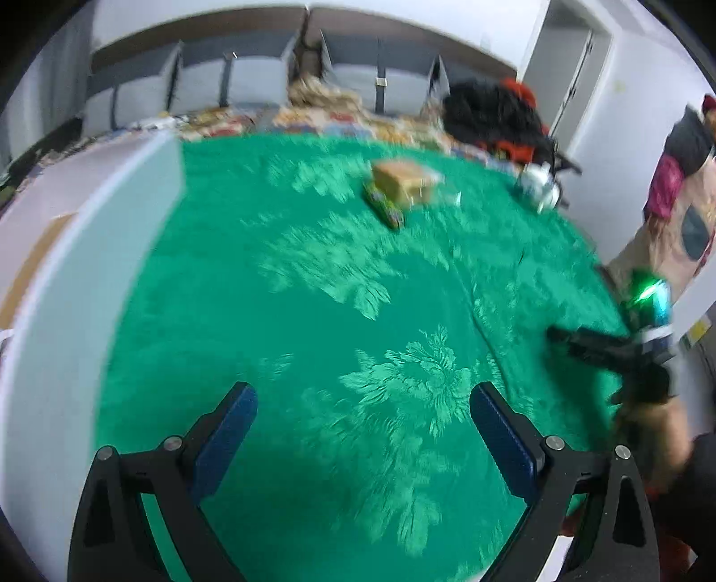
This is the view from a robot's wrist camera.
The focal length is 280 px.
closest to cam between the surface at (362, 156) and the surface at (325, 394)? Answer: the surface at (325, 394)
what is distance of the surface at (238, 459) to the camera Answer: 15.1cm
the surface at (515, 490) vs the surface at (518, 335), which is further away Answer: the surface at (518, 335)
